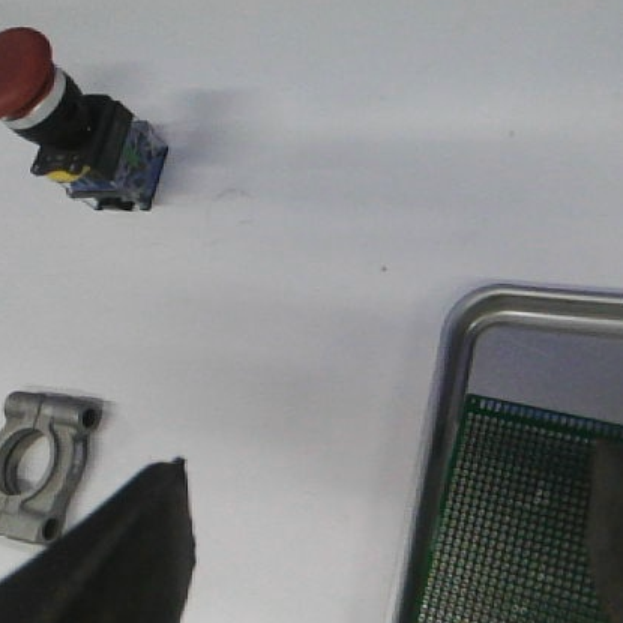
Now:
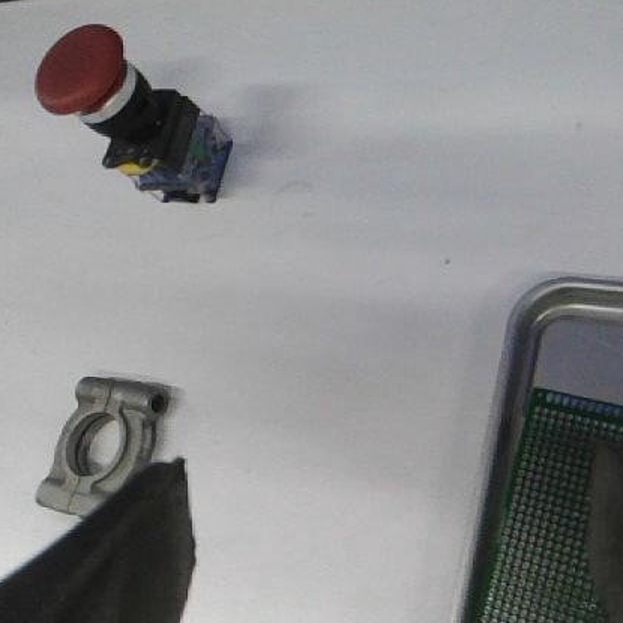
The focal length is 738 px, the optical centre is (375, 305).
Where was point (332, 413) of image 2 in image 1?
[268, 423]
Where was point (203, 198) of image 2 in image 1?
[137, 206]
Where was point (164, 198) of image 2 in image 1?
[97, 206]
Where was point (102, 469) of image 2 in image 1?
[31, 487]
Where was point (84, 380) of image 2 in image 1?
[13, 395]
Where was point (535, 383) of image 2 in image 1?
[468, 390]
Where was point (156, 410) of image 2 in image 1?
[88, 425]
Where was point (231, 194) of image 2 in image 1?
[167, 201]
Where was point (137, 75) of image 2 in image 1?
[66, 80]
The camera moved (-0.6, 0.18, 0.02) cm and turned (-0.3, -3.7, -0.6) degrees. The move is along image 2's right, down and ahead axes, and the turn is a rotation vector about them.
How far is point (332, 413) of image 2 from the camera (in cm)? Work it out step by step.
Same point in image 1: (268, 423)
Lens distortion: small
Corrected for the turn = (268, 423) rotated by (0.3, 3.7, 0.6) degrees = (315, 417)
Disparity in x = 315 - 332 = -17 px
Pixels from centre = 315 - 375 = -60 px
Depth = (focal length * move right - pixels from centre * move ahead) / disparity = (738 * (-0.6) - (-60) * 0.02) / (-17) = (-442.8 - (-1.2)) / (-17) = -441.6 / (-17) = 26.0 cm
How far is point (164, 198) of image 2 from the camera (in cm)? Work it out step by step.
Same point in image 1: (97, 206)
Lens distortion: small
Corrected for the turn = (97, 206) rotated by (0.3, 3.7, 0.6) degrees = (151, 202)
Disparity in x = 151 - 164 = -13 px
Pixels from centre = 151 - 375 = -224 px
Depth = (focal length * move right - pixels from centre * move ahead) / disparity = (738 * (-0.6) - (-224) * 0.02) / (-13) = (-442.8 - (-4.48)) / (-13) = -438.32 / (-13) = 33.7 cm
